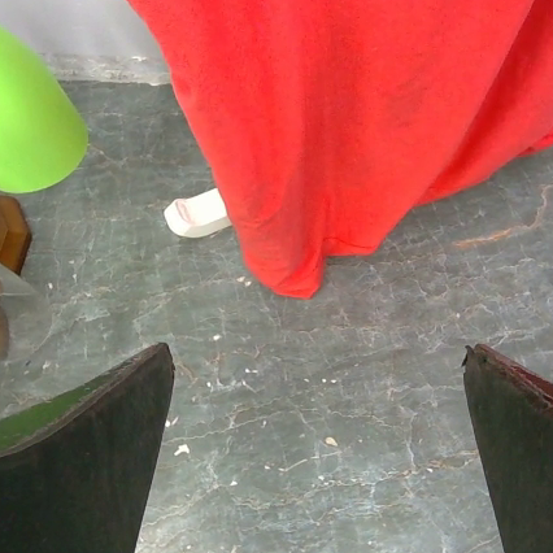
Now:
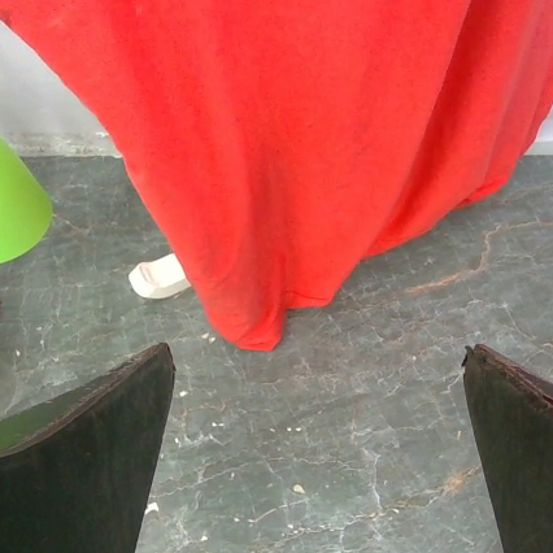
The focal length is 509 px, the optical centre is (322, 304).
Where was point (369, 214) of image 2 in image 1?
[427, 158]
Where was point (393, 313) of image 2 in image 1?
[439, 267]
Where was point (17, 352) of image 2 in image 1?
[50, 285]
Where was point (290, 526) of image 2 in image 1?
[320, 477]
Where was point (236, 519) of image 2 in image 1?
[267, 467]
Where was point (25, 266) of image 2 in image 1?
[58, 197]
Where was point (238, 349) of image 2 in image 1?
[274, 295]
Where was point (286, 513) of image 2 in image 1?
[317, 464]
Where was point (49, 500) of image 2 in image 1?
on the gripper
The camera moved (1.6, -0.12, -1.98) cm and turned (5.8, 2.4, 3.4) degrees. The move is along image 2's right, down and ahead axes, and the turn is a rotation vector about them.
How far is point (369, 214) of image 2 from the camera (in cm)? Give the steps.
In image 1: (427, 158)
Lens distortion: small
Without the rotation = (427, 158) rotated by (-5.8, -2.4, -3.4) degrees = (396, 208)
Disparity in x = 396 - 369 = 27 px
Pixels from centre = 396 - 322 = 74 px
Depth = (focal length × move right - pixels from centre × move ahead) / disparity = (509 × 1.6 - 74 × (-1.98)) / 27 = (814.4 - (-146.52)) / 27 = 960.92 / 27 = 35.6 cm
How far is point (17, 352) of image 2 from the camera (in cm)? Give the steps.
In image 1: (50, 285)
Lens distortion: small
Without the rotation = (50, 285) rotated by (-5.8, -2.4, -3.4) degrees = (22, 354)
Disparity in x = 22 - 17 = 5 px, too small to triangulate
Estimated depth ≈ 43.7 cm
